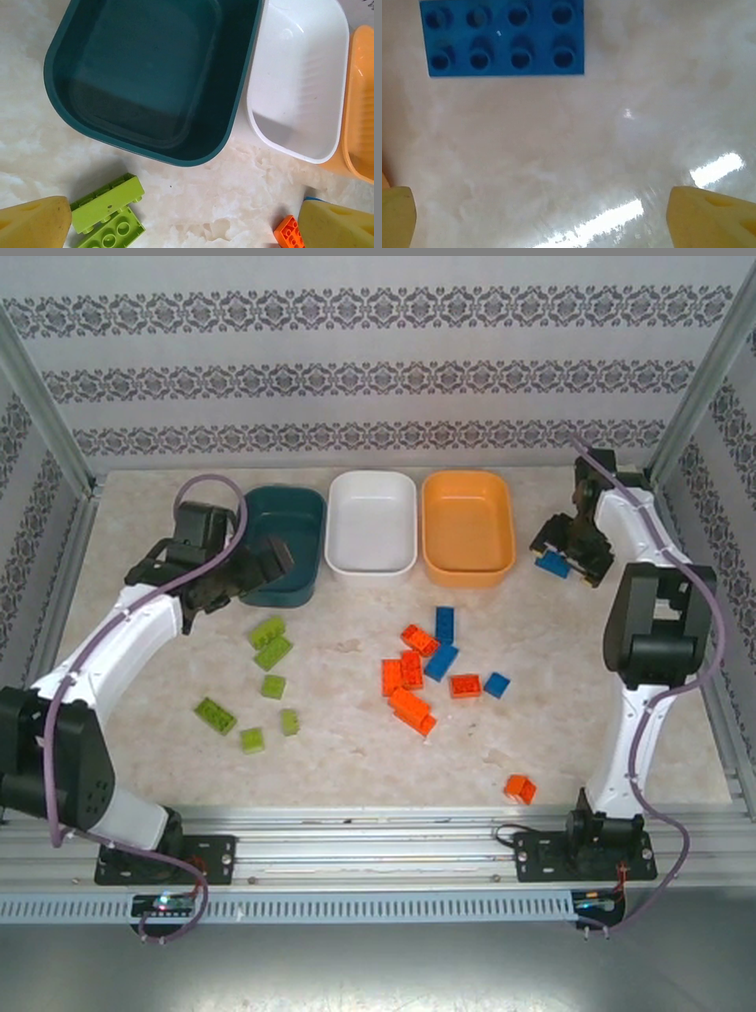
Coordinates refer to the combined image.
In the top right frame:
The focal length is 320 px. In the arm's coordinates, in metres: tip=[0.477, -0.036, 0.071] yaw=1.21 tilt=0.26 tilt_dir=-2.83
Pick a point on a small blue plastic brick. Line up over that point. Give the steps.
Small blue plastic brick: at (502, 35)
Where the gripper would land: (560, 127)
Offset right in the image: about -0.021 m
Offset up in the image: about 0.044 m
Image right, in the arm's axes = (cos(yaw), sin(yaw)) = (cos(1.21), sin(1.21)) = (0.353, 0.936)
Image up, in the arm's axes = (-sin(yaw), cos(yaw)) = (-0.936, 0.353)
Move = offset right * image right + offset up * image up = -0.021 * (0.353, 0.936) + 0.044 * (-0.936, 0.353) = (-0.049, -0.004) m
Goal = tip + move = (0.477, -0.036) + (-0.049, -0.004) = (0.428, -0.040) m
Distance to move = sqrt((-0.049)^2 + (-0.004)^2) = 0.049 m
Lined up already (within 0.02 m)? 0.049 >= 0.02, so no
